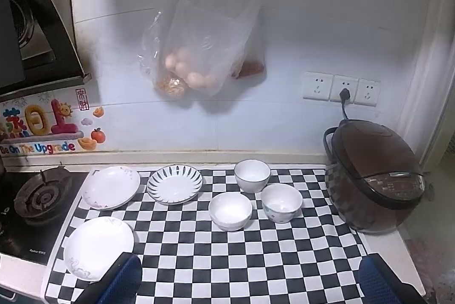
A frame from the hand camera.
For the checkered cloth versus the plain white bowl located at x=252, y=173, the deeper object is the plain white bowl.
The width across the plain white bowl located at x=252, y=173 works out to eleven centimetres.
